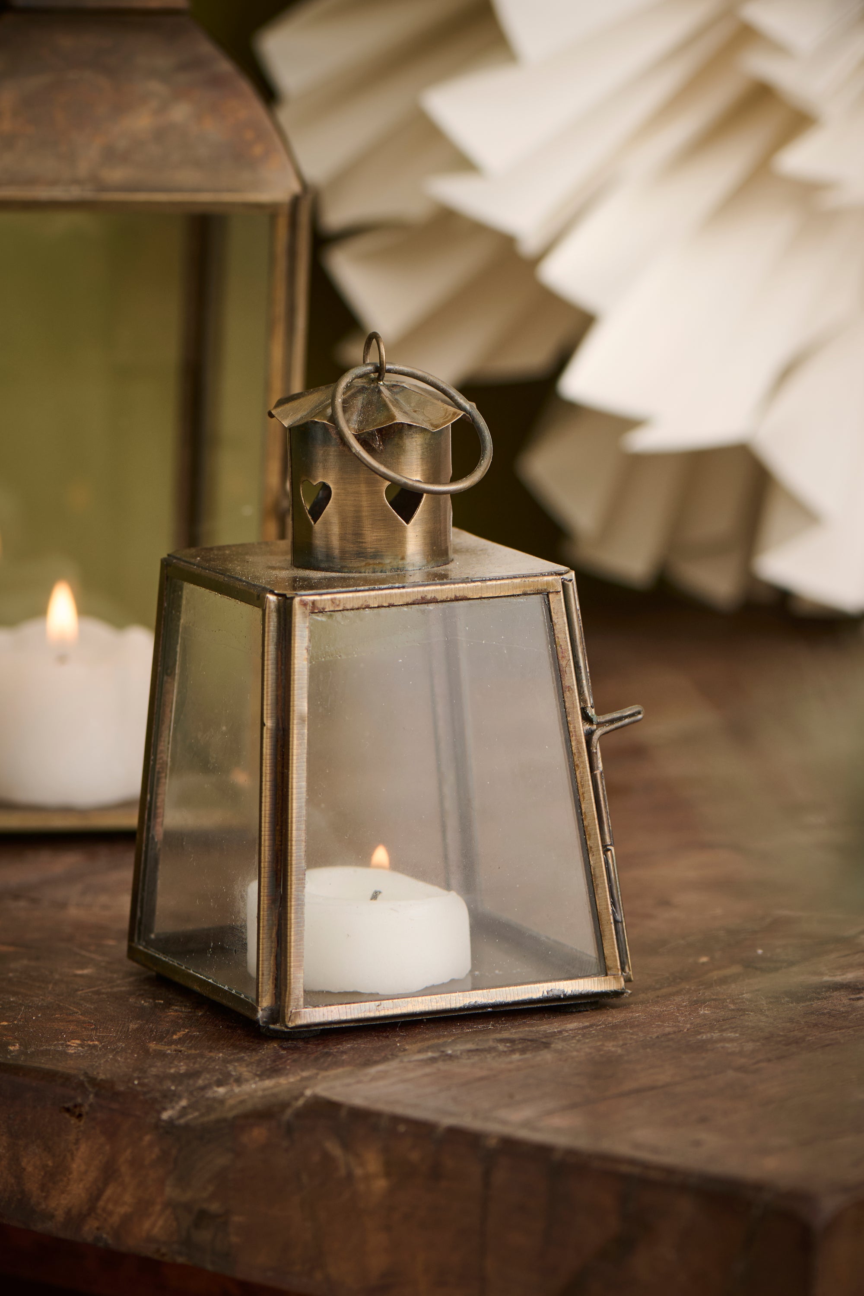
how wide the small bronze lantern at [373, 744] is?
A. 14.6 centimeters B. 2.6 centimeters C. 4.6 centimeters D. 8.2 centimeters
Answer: D. 8.2 centimeters
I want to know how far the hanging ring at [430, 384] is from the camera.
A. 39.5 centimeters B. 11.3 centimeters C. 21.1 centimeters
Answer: A. 39.5 centimeters
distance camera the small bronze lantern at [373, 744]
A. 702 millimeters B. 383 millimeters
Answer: B. 383 millimeters
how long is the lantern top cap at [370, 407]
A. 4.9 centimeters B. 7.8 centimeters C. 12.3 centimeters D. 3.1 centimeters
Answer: D. 3.1 centimeters
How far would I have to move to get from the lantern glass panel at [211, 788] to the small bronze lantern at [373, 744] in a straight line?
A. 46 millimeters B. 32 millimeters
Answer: B. 32 millimeters
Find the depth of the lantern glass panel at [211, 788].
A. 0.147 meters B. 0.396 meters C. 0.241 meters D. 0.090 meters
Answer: B. 0.396 meters
